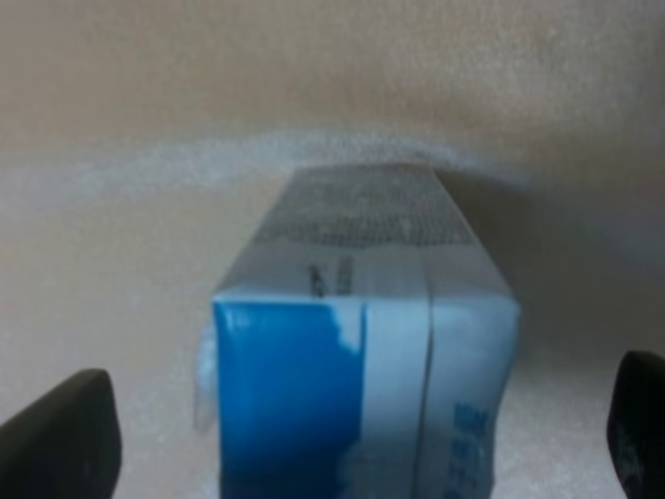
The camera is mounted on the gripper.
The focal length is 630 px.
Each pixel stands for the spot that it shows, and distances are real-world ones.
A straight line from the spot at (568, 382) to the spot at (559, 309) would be 2.6 cm long.
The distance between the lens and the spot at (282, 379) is 8.7 cm.
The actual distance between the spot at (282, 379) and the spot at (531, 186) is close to 12.9 cm.
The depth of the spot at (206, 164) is 19.2 cm.
